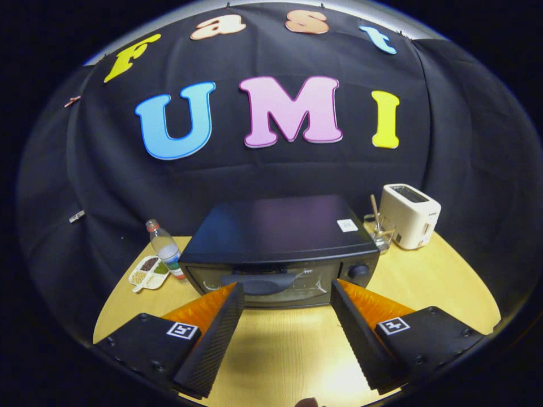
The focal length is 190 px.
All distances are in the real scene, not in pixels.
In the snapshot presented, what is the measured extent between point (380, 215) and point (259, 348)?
0.530 meters

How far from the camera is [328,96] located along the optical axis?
0.597 metres

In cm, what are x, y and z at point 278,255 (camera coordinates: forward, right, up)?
(24.9, 0.8, -8.2)

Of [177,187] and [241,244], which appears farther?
[177,187]

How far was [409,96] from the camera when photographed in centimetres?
58.9

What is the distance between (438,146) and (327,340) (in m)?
1.119

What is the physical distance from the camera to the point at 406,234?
16.52 inches

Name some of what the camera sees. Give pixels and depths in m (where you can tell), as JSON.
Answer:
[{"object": "white divided tray", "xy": [148, 272], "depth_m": 0.439}, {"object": "round table", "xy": [446, 282]}, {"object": "clear plastic bottle", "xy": [166, 249]}, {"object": "white slot toaster", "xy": [410, 216], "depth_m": 0.402}, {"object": "clear glass", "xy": [381, 233]}, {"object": "toaster oven", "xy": [282, 243], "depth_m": 0.274}]

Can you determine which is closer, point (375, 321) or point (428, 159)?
point (375, 321)

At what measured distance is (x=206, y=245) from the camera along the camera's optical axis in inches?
11.22

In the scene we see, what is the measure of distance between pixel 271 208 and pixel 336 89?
63.7 cm

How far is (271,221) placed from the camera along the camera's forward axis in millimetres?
338

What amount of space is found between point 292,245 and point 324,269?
63 mm

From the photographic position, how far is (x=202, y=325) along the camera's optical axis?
77 millimetres

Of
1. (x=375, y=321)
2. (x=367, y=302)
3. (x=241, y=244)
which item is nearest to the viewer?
(x=375, y=321)

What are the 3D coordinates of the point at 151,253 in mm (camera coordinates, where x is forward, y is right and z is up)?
(535, -428, -194)

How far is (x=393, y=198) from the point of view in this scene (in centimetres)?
48.2

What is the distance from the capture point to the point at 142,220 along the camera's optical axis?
2.432 ft
